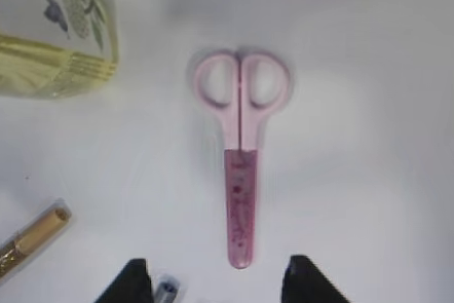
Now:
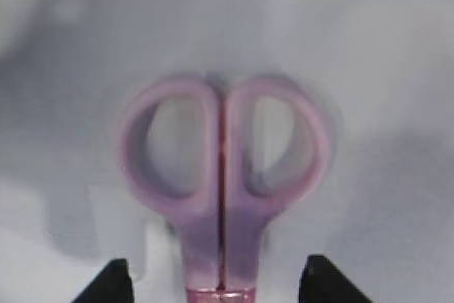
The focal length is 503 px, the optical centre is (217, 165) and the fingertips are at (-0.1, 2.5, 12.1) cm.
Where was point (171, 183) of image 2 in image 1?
[217, 100]
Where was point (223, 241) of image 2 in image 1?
[241, 126]
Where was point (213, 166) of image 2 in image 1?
[235, 93]
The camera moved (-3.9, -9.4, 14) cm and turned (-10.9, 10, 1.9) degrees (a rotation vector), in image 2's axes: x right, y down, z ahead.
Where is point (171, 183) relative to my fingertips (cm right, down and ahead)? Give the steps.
Match in image 1: (217, 100)
Lens distortion: small
With the camera's turn undone = (217, 100) rotated by (10.9, -10, -1.9) degrees = (122, -2)
Parallax in y = -2 - 183 = -185 px
Pixels from centre = -2 - 165 = -167 px
Depth = (focal length * move down - pixels from centre * move ahead) / parallax = (503 * (-9.4) - (-167) * 14) / (-185) = (-4728.2 - (-2338)) / (-185) = -2390.2 / (-185) = 12.9 cm
Right of the camera = (x - centre x) * depth / focal length = (171 - 217) * 12.9 / 503 = -1.2 cm
Down from the camera = (y - centre y) * depth / focal length = (183 - 165) * 12.9 / 503 = 0.5 cm
Offset = (right, down, depth) - fingertips = (-1.2, 0.5, 12.9) - (-0.1, 2.5, 12.1) = (-1.1, -2.0, 0.8) cm
Would the fingertips close on that exact spot? no
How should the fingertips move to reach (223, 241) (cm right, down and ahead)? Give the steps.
Match in image 1: (241, 126)
Lens distortion: small
With the camera's turn undone = (241, 126) rotated by (10.9, -10, -1.9) degrees = (149, 27)
Parallax in y = 27 - 241 = -214 px
Pixels from centre = 27 - 165 = -138 px
Depth = (focal length * move down - pixels from centre * move ahead) / parallax = (503 * (-9.4) - (-138) * 14) / (-214) = (-4728.2 - (-1932)) / (-214) = -2796.2 / (-214) = 13.1 cm
Right of the camera = (x - centre x) * depth / focal length = (223 - 217) * 13.1 / 503 = 0.2 cm
Down from the camera = (y - centre y) * depth / focal length = (241 - 165) * 13.1 / 503 = 2.0 cm
Offset = (right, down, depth) - fingertips = (0.2, 2.0, 13.1) - (-0.1, 2.5, 12.1) = (0.3, -0.5, 1.0) cm
Would the fingertips close on that exact spot? maybe
